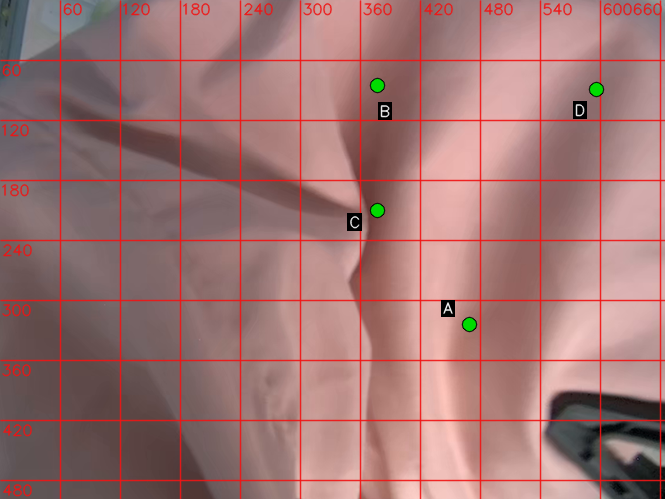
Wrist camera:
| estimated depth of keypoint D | 120 mm |
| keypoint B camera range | 127 mm |
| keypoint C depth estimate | 123 mm |
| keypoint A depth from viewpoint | 137 mm |
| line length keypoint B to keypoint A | 77 mm |
